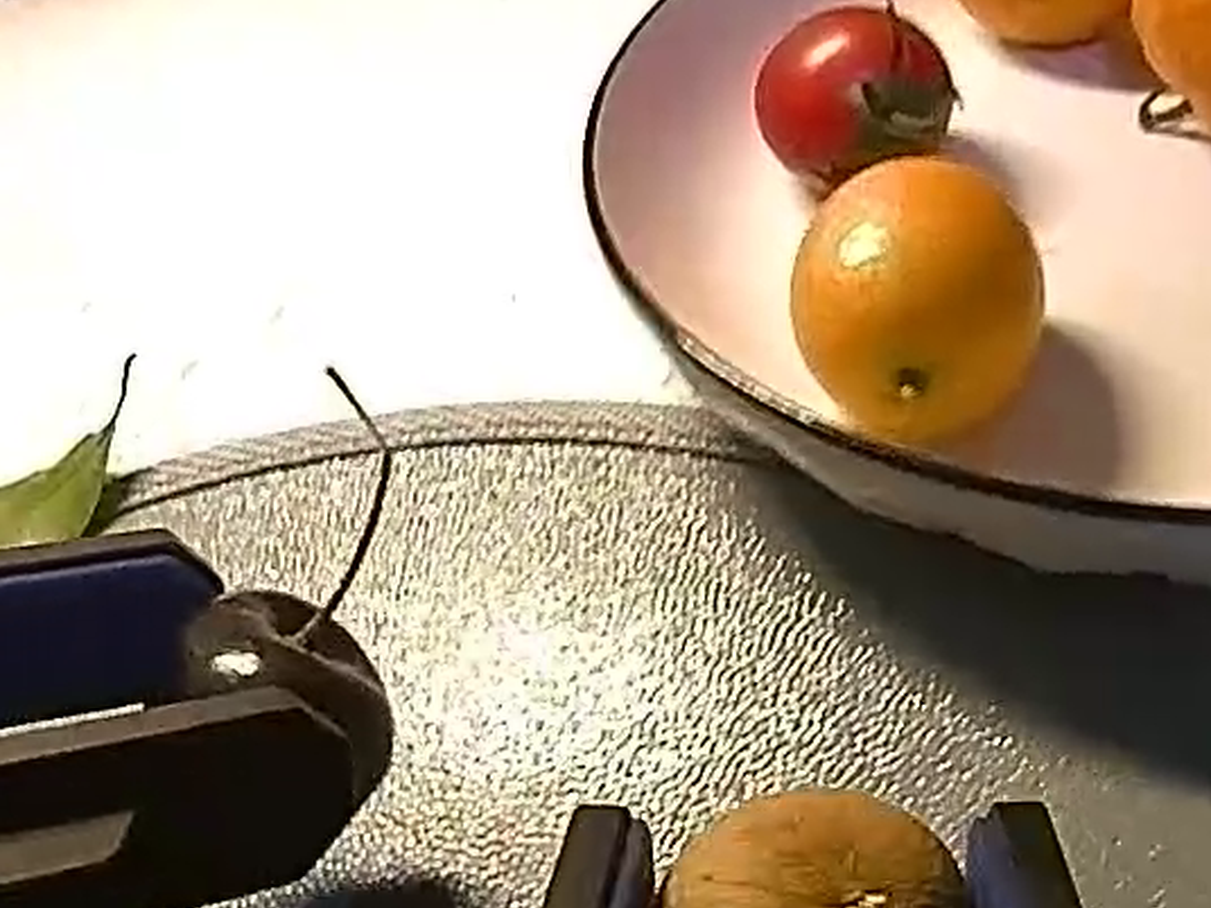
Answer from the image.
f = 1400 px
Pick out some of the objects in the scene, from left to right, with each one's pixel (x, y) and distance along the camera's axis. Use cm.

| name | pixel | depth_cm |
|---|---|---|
| red cherry tomato | [846, 91] | 19.9 |
| orange citrus fruit | [918, 297] | 16.3 |

